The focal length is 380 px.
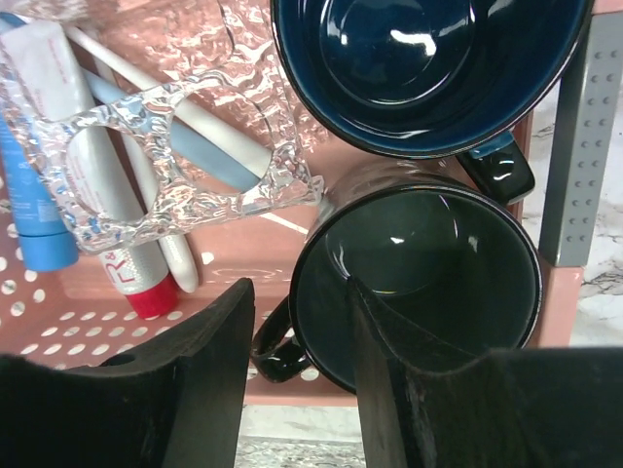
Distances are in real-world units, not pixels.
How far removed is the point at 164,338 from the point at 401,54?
165 mm

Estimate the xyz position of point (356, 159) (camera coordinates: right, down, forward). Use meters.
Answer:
(0.023, -0.041, 0.204)

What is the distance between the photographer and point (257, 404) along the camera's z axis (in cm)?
17.3

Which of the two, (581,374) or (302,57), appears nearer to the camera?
(581,374)

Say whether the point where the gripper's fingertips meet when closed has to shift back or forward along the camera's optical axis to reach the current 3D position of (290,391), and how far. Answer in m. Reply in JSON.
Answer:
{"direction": "forward", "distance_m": 0.021}

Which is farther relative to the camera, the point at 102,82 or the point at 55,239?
the point at 55,239

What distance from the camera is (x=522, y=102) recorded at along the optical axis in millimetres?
116

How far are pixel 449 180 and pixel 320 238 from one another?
0.162ft

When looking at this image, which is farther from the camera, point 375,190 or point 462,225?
point 462,225

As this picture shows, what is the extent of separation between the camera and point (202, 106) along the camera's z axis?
7.96 inches

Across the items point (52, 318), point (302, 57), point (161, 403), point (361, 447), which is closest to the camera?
point (161, 403)

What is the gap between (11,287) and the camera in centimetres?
22.2

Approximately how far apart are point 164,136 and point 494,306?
0.467ft

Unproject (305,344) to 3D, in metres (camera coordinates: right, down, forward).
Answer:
(-0.004, 0.041, 0.147)

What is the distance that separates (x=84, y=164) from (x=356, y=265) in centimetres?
15.1

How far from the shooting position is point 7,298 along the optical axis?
0.220 meters

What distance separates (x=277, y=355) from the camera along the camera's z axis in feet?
0.530

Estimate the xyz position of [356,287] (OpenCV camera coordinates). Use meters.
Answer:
(0.014, 0.017, 0.129)

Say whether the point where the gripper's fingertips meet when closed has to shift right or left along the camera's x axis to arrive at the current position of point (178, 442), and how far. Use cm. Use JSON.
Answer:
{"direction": "left", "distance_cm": 1.9}

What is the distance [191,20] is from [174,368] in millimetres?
183

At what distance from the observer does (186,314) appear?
0.233m

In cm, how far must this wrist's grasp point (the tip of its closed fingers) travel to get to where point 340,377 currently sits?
4.0

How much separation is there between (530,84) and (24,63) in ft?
0.703

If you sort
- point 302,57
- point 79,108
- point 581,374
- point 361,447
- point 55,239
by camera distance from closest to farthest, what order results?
1. point 581,374
2. point 302,57
3. point 79,108
4. point 55,239
5. point 361,447

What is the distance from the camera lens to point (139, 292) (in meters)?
0.221

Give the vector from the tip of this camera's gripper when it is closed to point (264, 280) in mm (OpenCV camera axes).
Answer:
(-26, 8, 91)

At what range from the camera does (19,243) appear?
218 mm
